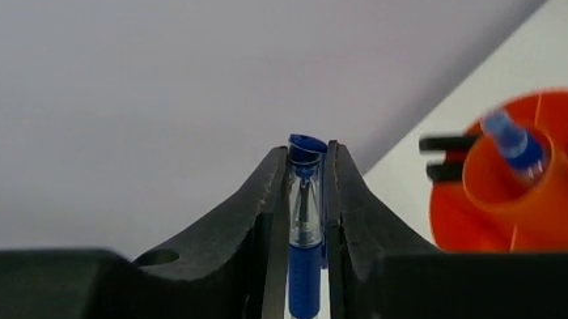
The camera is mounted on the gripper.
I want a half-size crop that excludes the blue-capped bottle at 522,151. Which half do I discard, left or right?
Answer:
right
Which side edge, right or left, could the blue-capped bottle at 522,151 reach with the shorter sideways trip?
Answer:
right
